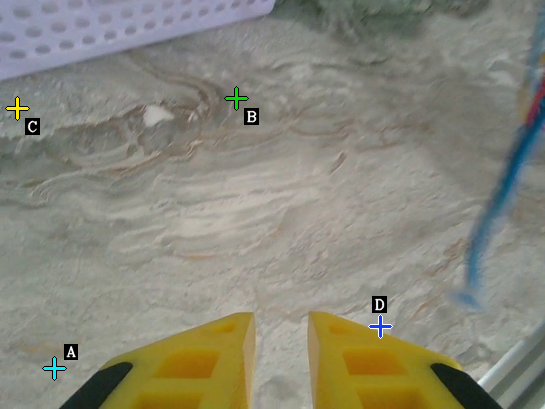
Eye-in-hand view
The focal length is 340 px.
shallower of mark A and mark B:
Mark A
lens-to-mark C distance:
23.0 cm
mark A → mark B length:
22.1 cm
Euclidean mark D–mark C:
30.0 cm
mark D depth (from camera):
24.1 cm
